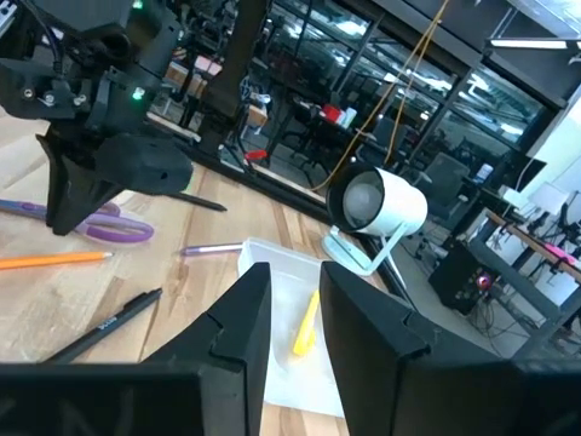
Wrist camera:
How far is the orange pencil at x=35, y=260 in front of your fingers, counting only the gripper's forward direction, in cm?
18.9 cm

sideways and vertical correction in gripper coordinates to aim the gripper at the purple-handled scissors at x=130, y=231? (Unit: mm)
left by 160 mm, then down by 108 mm

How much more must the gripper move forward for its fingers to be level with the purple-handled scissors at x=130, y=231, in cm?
29.6 cm

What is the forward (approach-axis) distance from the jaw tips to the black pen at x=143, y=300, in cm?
19.4 cm

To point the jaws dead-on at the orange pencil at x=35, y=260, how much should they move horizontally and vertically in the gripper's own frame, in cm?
left by 20.0 cm, then down by 9.0 cm

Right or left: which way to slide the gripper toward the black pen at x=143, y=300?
left

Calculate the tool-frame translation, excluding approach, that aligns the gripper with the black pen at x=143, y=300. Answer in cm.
left by 11.8 cm, then down by 12.9 cm

